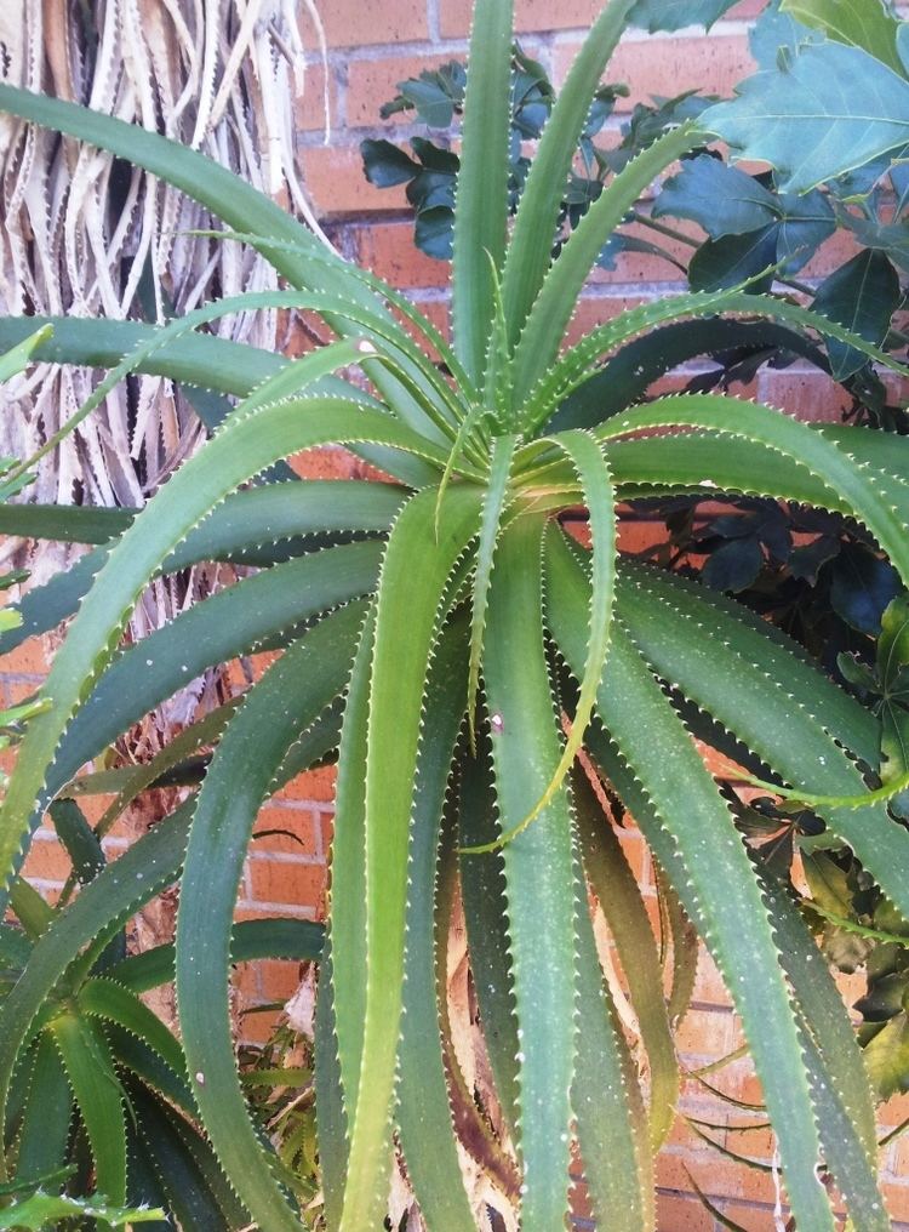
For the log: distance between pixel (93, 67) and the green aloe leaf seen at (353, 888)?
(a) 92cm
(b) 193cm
a
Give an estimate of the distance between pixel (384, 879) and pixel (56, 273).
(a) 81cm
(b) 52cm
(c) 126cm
a
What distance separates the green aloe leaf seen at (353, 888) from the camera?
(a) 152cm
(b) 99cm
b
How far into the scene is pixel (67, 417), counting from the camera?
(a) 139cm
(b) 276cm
a
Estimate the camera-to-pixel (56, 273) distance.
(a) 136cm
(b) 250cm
a
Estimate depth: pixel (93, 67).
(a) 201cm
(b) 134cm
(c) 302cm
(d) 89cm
b
